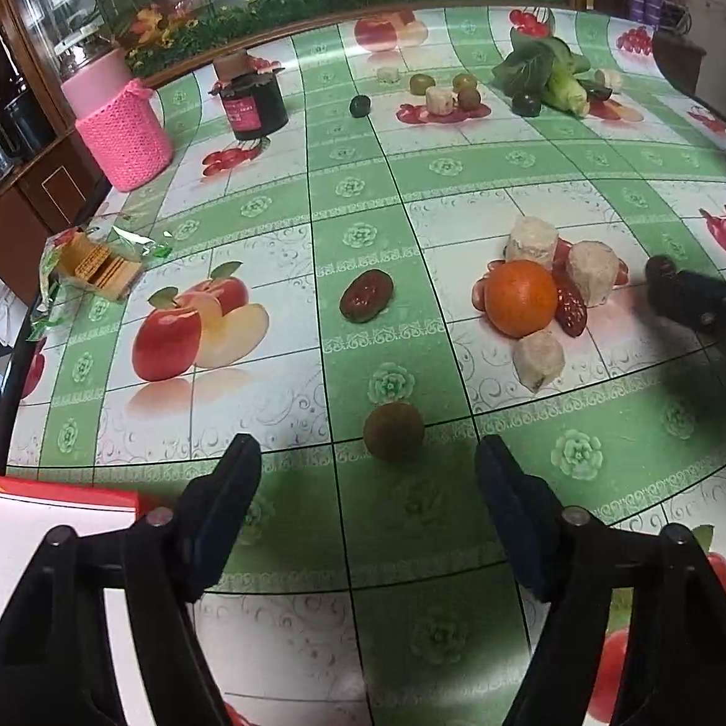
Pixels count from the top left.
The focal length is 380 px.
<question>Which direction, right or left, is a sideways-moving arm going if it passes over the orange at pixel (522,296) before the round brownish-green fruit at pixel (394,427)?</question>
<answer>left</answer>
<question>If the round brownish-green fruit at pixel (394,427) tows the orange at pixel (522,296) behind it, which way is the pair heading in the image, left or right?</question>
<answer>left</answer>
